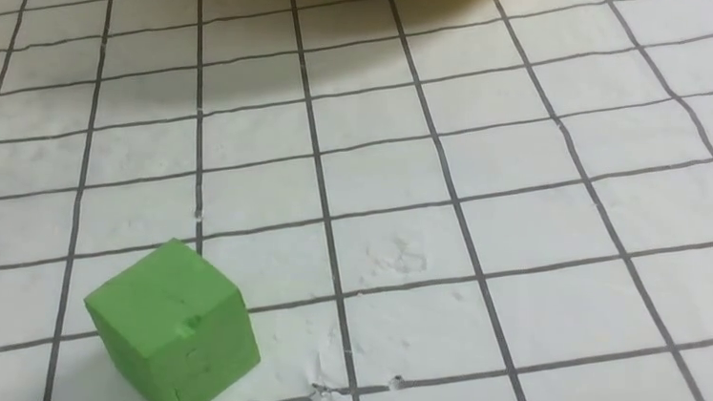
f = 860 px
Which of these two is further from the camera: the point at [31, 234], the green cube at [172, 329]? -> point at [31, 234]
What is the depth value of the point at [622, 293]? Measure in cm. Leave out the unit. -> 28.6
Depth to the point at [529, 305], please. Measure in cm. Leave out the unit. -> 28.6
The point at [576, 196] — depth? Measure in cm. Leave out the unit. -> 32.4
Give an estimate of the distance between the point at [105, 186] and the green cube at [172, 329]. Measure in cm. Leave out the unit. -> 13.1
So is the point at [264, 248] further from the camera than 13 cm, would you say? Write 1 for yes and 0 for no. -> 1
